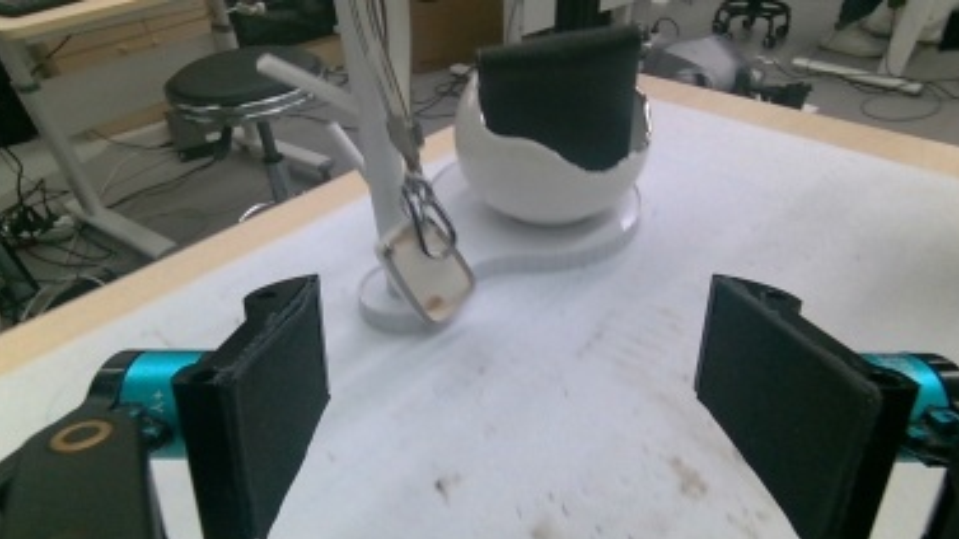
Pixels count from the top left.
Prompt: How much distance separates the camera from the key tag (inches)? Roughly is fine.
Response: about 13 inches

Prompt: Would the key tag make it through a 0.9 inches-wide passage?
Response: no

